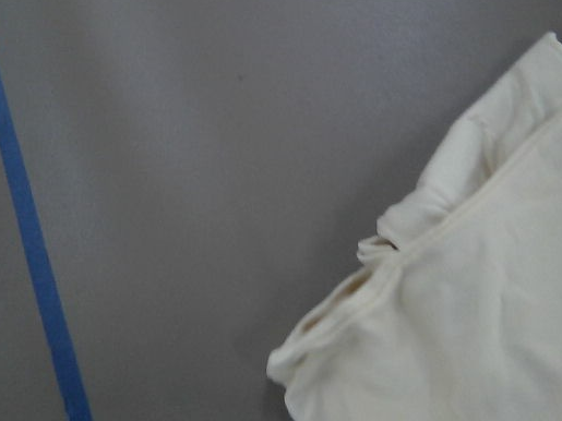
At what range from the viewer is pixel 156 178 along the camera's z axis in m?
0.288

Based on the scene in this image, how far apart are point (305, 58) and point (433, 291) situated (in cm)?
16.2

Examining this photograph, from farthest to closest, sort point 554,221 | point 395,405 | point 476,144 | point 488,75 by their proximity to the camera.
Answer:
point 488,75 > point 476,144 > point 554,221 > point 395,405

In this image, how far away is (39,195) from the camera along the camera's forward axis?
0.940 feet

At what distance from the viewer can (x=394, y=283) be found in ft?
0.835

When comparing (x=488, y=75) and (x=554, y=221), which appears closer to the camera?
(x=554, y=221)

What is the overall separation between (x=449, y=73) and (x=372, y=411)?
203 millimetres

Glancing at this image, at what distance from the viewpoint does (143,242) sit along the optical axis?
0.276m

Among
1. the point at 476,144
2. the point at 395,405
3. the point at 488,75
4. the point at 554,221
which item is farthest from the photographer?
the point at 488,75

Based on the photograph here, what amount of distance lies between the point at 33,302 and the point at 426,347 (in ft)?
0.658

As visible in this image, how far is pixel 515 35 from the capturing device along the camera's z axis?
319 mm

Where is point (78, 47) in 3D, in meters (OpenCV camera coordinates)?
(-0.125, -0.100, 0.319)

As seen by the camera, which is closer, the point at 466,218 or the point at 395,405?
the point at 395,405

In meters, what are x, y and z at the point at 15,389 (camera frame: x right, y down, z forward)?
(-0.130, 0.088, 0.253)

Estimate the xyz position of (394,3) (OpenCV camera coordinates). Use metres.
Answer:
(0.074, -0.135, 0.329)

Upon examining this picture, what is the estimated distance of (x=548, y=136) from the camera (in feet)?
0.914

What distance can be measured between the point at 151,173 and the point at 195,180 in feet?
0.084

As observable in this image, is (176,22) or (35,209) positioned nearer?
(35,209)

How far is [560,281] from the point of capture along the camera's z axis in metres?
0.249

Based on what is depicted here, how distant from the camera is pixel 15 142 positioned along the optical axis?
0.976 feet

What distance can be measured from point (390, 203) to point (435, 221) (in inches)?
1.13

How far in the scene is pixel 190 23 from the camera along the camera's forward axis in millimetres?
324

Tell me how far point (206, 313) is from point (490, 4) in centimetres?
26.5
